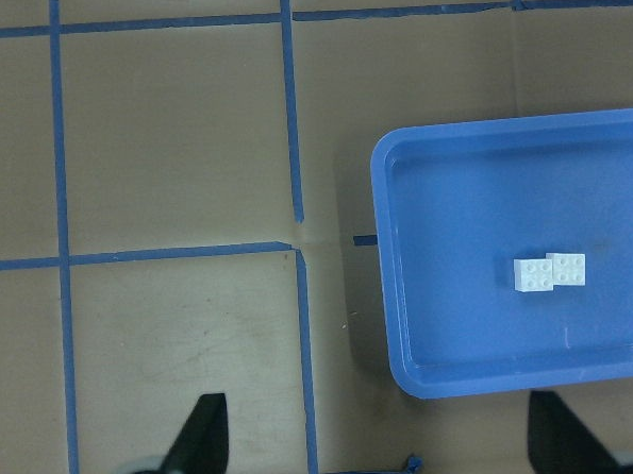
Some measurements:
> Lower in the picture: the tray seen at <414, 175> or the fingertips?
the fingertips
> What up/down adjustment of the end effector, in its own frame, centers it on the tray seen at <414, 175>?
up: 6.4cm
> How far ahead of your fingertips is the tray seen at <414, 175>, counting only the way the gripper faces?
roughly 36.3cm
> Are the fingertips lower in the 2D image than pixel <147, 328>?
yes
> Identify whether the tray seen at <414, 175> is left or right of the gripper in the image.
right
